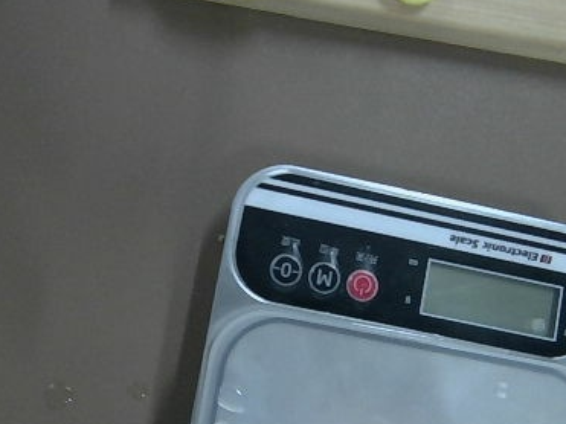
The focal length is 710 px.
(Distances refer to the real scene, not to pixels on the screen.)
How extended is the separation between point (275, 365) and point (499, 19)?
0.534 feet

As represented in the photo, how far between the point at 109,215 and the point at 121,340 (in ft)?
0.160

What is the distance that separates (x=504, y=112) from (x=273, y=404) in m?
0.157

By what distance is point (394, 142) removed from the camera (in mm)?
294

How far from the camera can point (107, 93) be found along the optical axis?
0.280 meters

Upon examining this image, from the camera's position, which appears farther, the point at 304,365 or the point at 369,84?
the point at 369,84

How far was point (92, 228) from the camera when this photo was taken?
0.895ft

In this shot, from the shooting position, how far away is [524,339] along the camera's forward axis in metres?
0.269

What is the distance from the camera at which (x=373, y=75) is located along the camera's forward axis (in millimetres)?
296

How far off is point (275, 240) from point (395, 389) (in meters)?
0.068

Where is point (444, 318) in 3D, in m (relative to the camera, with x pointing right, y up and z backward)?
(0.061, -0.040, -0.265)

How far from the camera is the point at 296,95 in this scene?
0.954ft

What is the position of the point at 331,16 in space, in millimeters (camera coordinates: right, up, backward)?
(19, 77, -286)

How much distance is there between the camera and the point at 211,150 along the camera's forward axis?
0.283 m

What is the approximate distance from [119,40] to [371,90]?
103mm

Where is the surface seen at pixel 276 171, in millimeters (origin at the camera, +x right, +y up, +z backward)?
(-2, 15, -263)

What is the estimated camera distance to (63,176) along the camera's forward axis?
0.274 m

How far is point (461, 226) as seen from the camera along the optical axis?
0.889 ft

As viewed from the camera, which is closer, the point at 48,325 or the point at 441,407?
the point at 441,407

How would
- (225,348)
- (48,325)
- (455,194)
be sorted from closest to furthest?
(225,348), (48,325), (455,194)

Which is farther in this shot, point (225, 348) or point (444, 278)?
point (444, 278)

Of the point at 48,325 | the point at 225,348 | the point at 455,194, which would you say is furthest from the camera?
the point at 455,194

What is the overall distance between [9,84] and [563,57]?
0.729 ft
